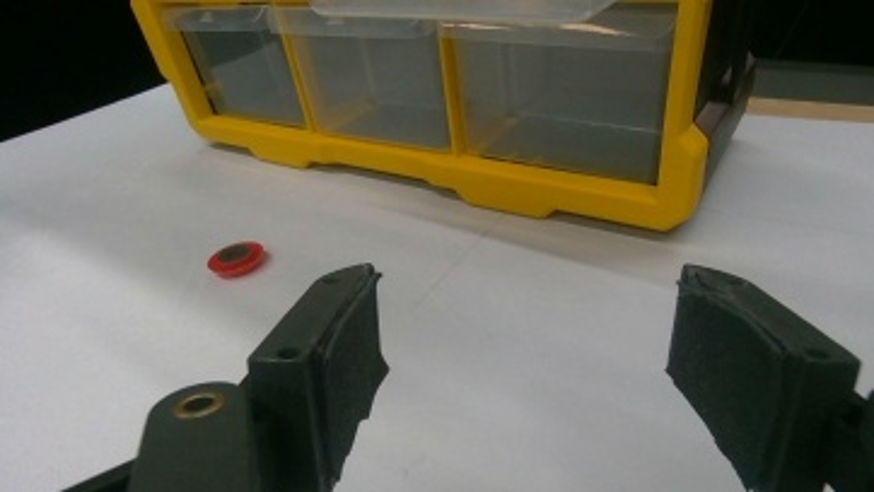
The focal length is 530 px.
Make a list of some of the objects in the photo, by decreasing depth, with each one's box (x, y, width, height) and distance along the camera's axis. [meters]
1. red round magnet: [208, 241, 58, 36]; 0.277 m
2. yellow storage drawer box: [133, 0, 620, 229]; 0.242 m

